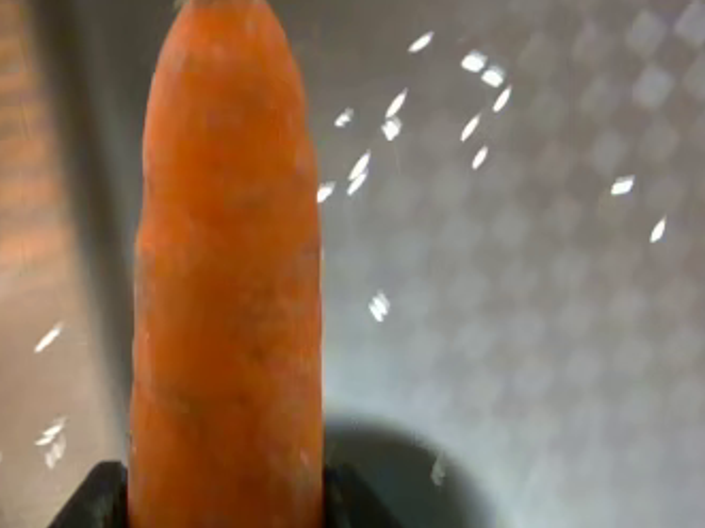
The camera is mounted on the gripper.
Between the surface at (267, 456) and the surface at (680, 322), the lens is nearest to the surface at (267, 456).
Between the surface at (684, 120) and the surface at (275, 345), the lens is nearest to the surface at (275, 345).
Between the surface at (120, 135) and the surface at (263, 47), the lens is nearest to the surface at (263, 47).
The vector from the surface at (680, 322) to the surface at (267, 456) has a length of 22 cm.
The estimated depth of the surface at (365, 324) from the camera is 24 cm.
